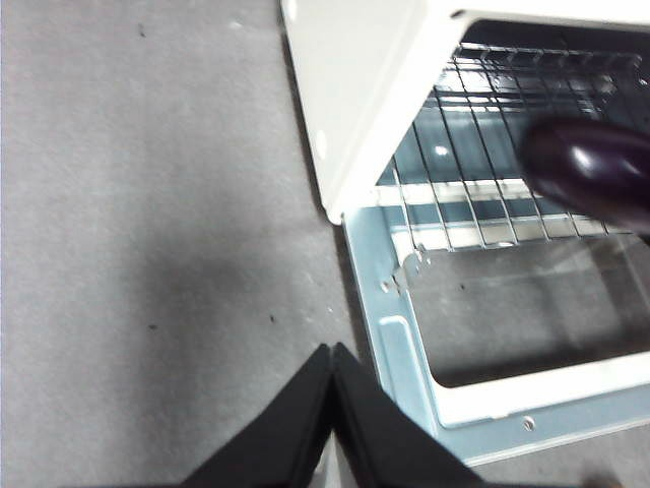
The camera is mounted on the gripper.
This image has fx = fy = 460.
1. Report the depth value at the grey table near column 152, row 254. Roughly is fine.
306 mm
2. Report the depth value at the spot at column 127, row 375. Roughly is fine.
272 mm
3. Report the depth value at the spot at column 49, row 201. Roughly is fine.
306 mm
